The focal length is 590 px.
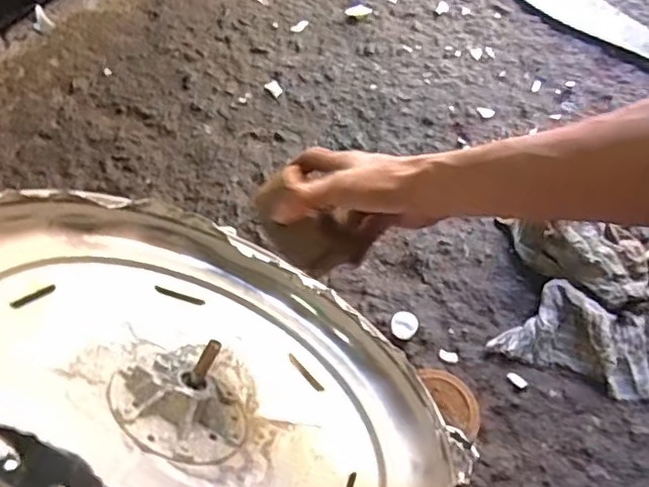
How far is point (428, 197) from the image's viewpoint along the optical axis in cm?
46.6

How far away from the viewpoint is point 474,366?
71.2cm

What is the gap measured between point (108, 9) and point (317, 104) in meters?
0.422

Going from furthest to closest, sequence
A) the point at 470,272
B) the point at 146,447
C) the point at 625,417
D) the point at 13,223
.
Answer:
1. the point at 470,272
2. the point at 625,417
3. the point at 13,223
4. the point at 146,447

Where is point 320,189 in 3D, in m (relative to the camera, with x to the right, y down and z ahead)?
(-0.003, -0.042, 0.465)

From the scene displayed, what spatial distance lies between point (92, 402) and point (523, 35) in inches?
35.09

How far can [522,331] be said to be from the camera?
2.364 ft

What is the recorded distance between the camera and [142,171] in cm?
87.2

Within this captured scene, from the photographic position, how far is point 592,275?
0.729 meters

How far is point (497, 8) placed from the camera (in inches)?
40.90

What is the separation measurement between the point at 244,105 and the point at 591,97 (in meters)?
0.547

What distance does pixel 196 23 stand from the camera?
3.316ft

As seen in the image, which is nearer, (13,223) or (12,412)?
(12,412)

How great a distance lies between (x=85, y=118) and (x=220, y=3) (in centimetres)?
31.6

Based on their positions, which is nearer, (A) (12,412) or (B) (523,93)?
(A) (12,412)

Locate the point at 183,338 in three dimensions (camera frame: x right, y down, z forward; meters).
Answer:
(-0.139, 0.094, 0.585)

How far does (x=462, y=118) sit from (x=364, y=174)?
500mm

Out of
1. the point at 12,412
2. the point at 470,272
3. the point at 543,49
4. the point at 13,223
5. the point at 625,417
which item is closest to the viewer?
the point at 12,412

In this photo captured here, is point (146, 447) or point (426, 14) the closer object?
point (146, 447)

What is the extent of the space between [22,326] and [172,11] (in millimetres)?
725

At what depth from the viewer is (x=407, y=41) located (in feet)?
3.280

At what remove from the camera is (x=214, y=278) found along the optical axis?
0.666 metres

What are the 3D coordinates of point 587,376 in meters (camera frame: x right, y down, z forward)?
(0.310, 0.157, 0.700)
